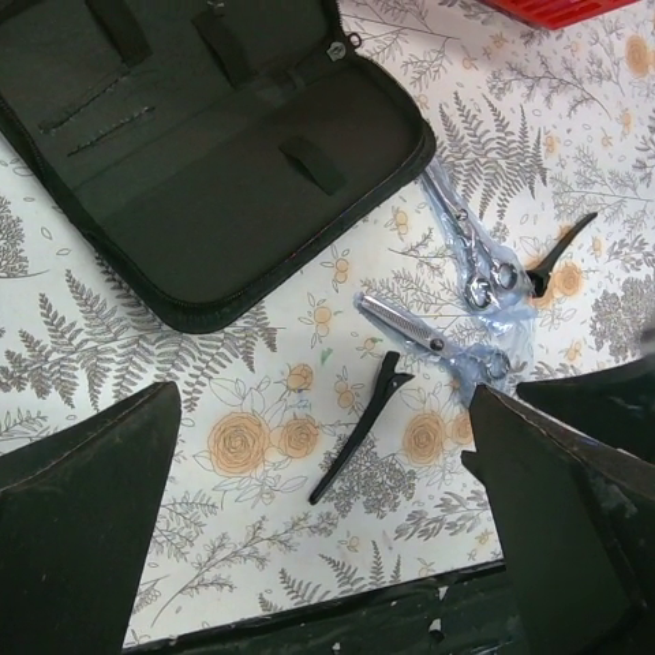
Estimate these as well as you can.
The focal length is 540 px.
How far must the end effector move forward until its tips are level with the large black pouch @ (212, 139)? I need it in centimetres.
That'd be 20.1 centimetres.
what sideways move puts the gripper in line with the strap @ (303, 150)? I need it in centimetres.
Approximately 1.6 centimetres to the left.
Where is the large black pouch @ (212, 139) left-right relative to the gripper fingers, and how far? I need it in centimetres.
6.8 centimetres to the left, roughly.
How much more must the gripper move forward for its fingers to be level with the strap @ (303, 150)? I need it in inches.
Around 8.1 inches to go.
